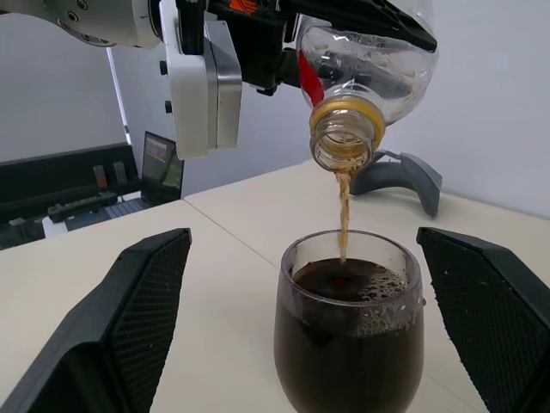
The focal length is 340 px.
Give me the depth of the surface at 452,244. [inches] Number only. 3.2
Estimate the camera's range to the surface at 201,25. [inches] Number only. 4.6
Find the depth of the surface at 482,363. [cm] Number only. 7.2
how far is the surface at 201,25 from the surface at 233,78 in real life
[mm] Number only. 20
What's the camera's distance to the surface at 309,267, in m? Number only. 0.167
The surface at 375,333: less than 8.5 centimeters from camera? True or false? False
